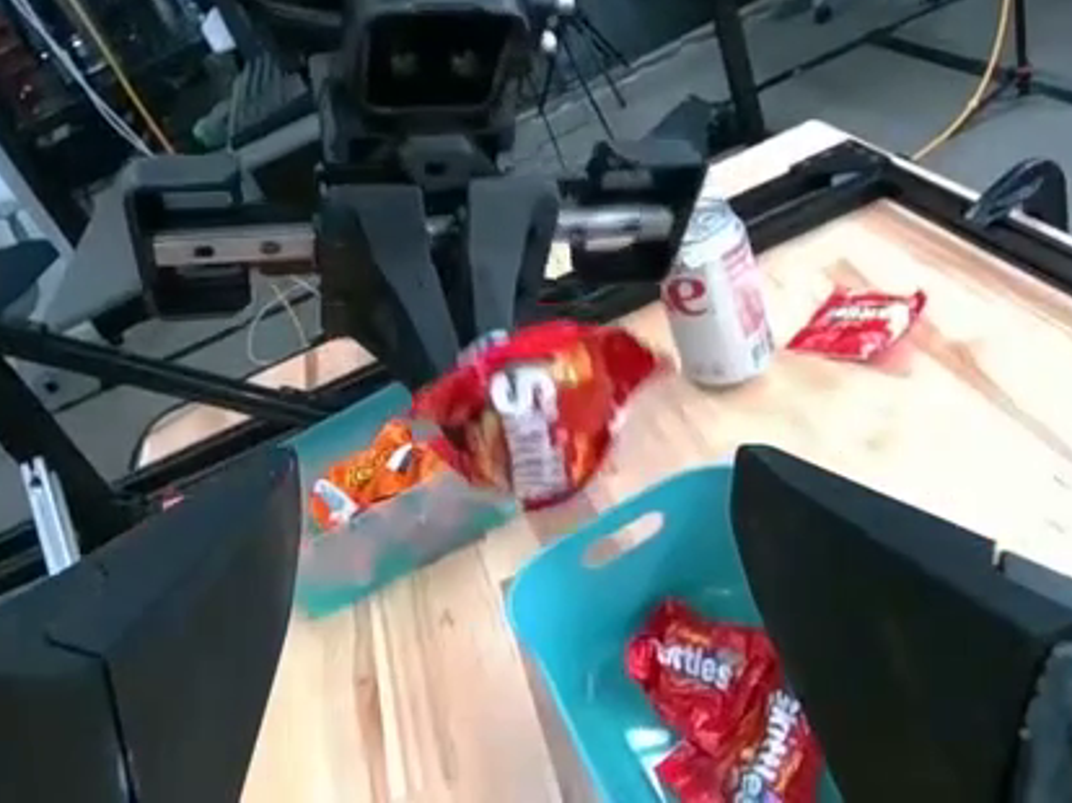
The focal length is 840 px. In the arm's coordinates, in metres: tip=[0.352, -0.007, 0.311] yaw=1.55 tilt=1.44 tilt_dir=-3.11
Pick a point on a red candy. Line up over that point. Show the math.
Red candy: at (526, 402)
Going straight down, the gripper lands: below the picture
Offset right in the picture ≈ -0.007 m
Offset up in the picture ≈ 0.072 m
Picture right, in the arm's axes = (cos(yaw), sin(yaw)) = (cos(1.55), sin(1.55)) = (0.021, 1.000)
Picture up, in the arm's axes = (-sin(yaw), cos(yaw)) = (-1.000, 0.021)
Move = offset right · picture right + offset up · picture up = -0.007 · (0.021, 1.000) + 0.072 · (-1.000, 0.021) = (-0.072, -0.005) m
Goal = tip + move = (0.352, -0.007) + (-0.072, -0.005) = (0.280, -0.012) m
Length of the move = √((-0.072)² + (-0.005)²) = 0.072 m
Already lined up (within 0.02 m)? 0.072 ≥ 0.02, so no
